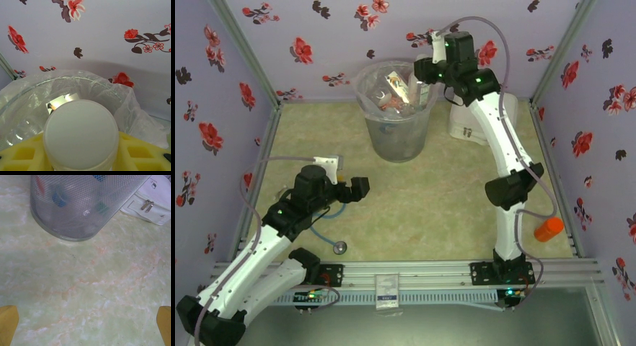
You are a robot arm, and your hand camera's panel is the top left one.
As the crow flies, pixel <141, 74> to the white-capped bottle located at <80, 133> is 0.362 meters.
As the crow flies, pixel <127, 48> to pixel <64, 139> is 0.327 meters.
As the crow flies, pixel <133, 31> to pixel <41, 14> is 0.253 meters.
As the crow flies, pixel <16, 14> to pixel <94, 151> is 0.489 meters.
